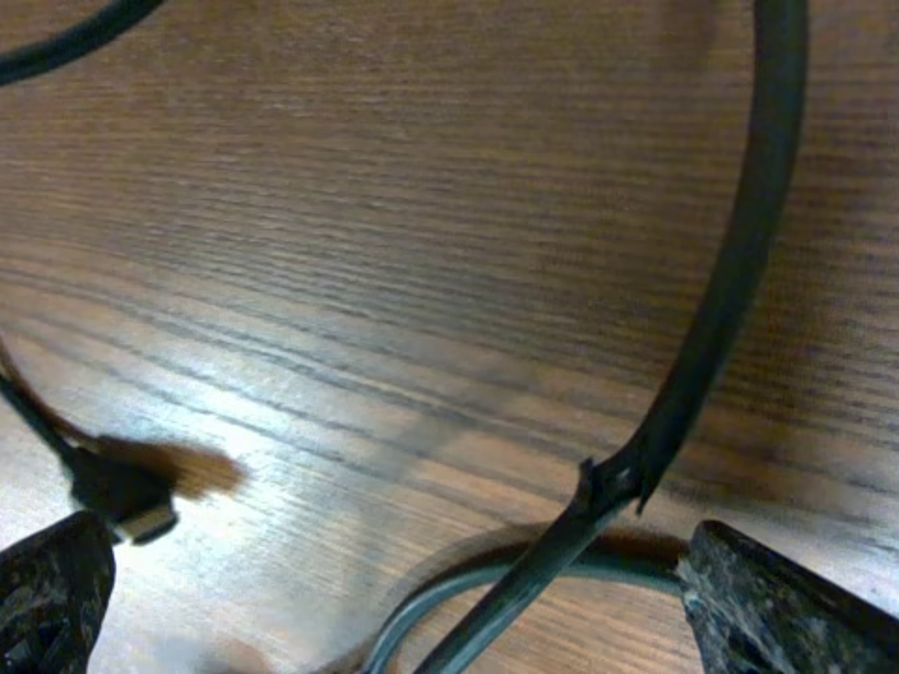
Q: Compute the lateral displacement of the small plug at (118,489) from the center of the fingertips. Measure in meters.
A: 0.085 left
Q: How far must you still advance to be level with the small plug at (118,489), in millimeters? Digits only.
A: 71
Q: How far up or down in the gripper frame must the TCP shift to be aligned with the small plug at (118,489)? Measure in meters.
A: 0.045 down
